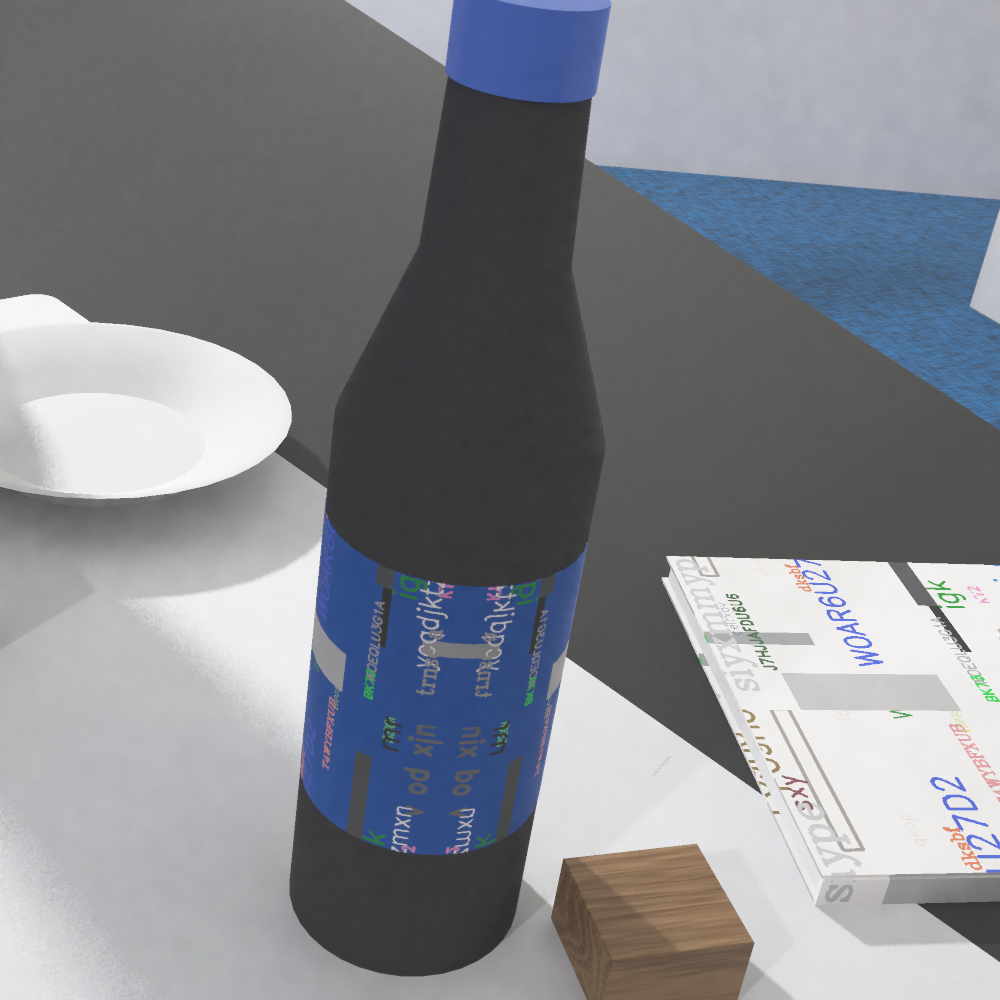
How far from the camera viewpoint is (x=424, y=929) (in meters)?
0.373

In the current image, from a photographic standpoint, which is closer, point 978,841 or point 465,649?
point 465,649

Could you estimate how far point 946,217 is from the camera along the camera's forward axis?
3466 millimetres

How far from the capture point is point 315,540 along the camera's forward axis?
55.1 centimetres

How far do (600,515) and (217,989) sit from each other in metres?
0.275

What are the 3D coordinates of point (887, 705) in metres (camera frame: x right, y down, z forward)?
(0.124, 0.066, 0.493)

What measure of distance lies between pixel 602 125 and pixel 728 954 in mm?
3170

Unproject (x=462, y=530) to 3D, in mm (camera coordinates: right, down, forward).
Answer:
(-8, 6, 318)

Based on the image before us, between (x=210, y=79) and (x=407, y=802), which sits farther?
(x=210, y=79)

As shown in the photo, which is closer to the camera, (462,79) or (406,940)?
(462,79)

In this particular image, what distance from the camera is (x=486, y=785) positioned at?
1.166 feet

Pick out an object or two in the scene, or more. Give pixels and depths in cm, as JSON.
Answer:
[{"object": "plate", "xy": [128, 413], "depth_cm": 60.7}, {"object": "block", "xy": [650, 926], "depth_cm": 37.7}]

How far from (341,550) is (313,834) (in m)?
0.081

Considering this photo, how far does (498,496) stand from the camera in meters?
0.315

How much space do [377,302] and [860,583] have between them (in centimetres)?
29.8

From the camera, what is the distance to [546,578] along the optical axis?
332 millimetres

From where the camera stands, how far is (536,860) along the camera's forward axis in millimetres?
423

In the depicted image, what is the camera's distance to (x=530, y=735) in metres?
0.357
